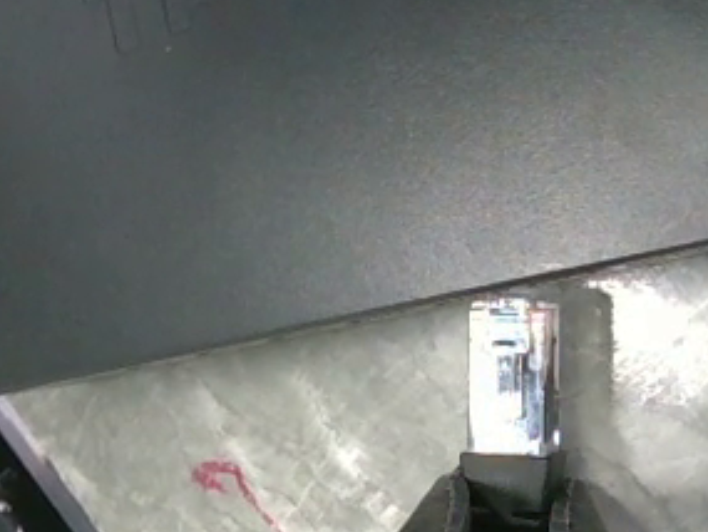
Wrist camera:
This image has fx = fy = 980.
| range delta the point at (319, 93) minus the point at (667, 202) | 0.9 inches |
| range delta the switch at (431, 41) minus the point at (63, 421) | -2.7 inches |
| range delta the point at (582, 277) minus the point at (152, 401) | -1.7 inches |
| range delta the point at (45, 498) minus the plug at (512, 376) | 2.8 inches |
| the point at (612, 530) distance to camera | 5.6 inches |
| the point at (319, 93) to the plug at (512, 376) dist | 1.8 inches |
